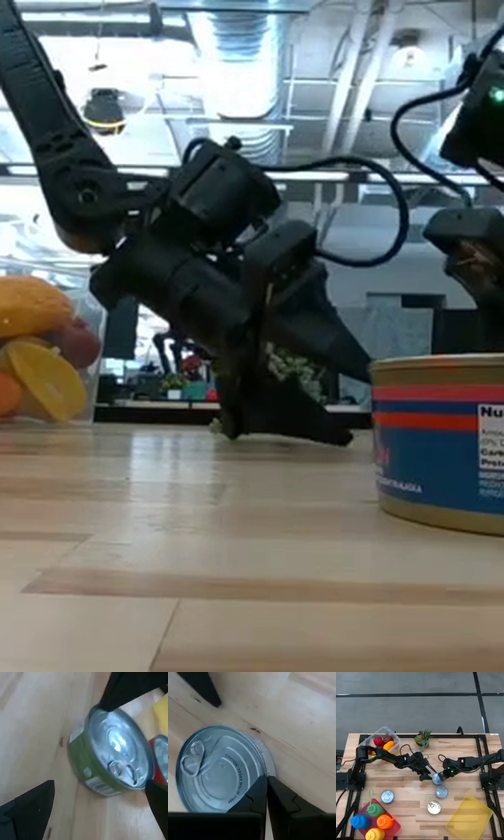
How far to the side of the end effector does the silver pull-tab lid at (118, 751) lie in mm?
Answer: right: 16
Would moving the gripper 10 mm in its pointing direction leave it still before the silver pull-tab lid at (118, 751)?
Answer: yes
